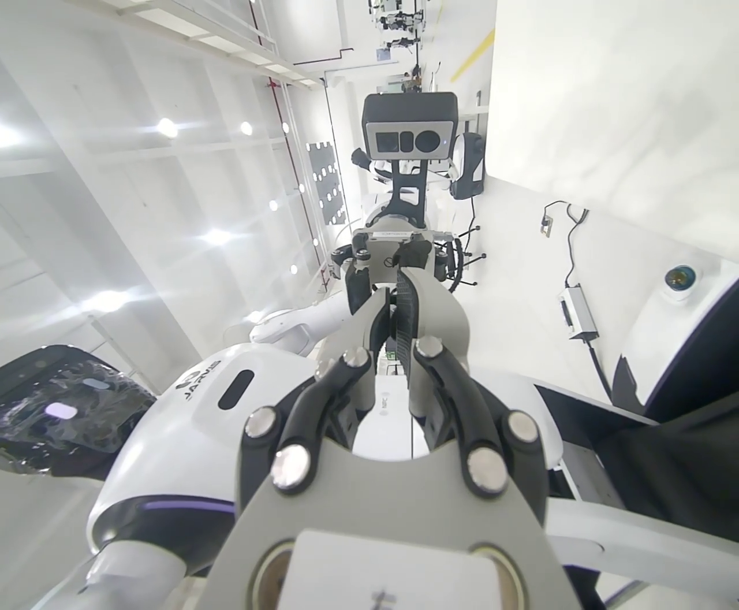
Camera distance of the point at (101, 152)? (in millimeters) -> Approximately 3257 mm.
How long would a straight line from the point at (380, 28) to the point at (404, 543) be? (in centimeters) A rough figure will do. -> Roughly 721 cm in a straight line.
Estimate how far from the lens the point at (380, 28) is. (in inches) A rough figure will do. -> It's 201 in away.
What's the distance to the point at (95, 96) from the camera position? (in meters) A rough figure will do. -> Approximately 3.18 m.
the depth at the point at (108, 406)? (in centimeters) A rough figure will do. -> Maybe 43 cm.
